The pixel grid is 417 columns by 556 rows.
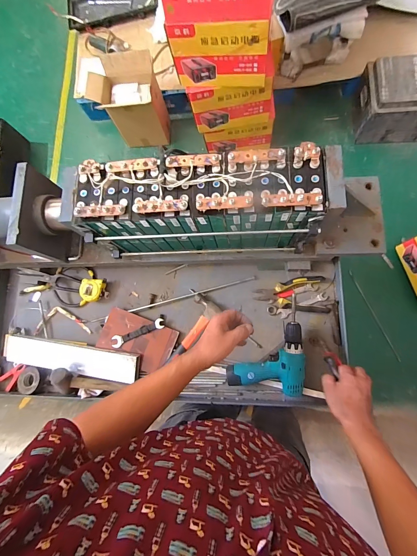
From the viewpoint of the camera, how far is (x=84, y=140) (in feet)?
5.735

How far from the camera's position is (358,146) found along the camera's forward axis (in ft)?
4.951

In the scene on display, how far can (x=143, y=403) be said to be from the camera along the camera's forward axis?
0.431 metres

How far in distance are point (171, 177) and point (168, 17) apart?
78.1cm

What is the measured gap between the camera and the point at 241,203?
0.503 m

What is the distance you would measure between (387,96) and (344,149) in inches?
11.17

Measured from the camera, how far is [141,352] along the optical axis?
2.499 feet

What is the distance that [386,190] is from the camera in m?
1.411

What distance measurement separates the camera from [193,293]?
30.75 inches

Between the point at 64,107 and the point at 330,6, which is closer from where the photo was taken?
the point at 330,6

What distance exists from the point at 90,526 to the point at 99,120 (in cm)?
209.5

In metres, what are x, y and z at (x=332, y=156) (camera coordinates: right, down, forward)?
(0.234, -0.228, 0.507)

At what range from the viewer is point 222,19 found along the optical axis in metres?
0.873

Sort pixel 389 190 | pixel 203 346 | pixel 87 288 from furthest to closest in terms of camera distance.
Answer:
pixel 389 190 > pixel 87 288 > pixel 203 346

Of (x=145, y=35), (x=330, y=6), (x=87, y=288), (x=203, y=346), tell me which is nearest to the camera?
(x=203, y=346)

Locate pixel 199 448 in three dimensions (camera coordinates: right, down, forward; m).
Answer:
(-0.011, 0.212, 0.336)

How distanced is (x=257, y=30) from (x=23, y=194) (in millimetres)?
894

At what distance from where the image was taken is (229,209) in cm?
51.1

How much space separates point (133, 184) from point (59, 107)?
1798 mm

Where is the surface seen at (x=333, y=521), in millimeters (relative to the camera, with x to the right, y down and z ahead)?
(127, 246, 272)

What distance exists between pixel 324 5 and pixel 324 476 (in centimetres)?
199.2

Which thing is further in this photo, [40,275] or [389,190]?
[389,190]

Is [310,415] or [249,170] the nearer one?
[249,170]
